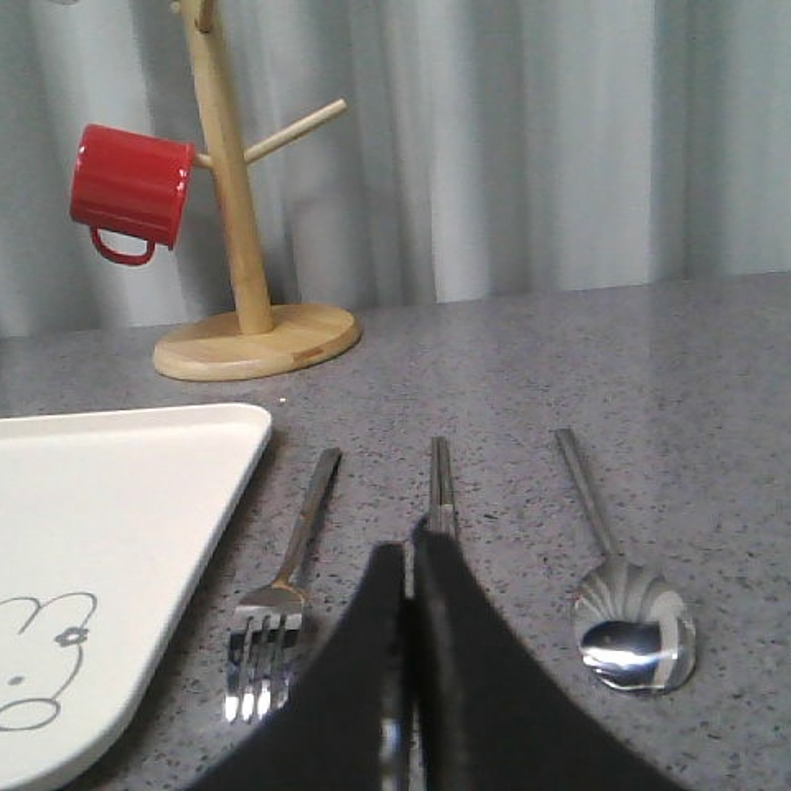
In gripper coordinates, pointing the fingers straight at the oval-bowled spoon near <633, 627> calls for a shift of 6.9 centimetres to the right and 9.2 centimetres down.
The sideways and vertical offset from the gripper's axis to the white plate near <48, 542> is 15.7 centimetres to the left and 12.1 centimetres down.
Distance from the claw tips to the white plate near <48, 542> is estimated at 28.6 centimetres.
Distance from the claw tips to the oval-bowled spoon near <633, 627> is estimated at 16.2 centimetres.
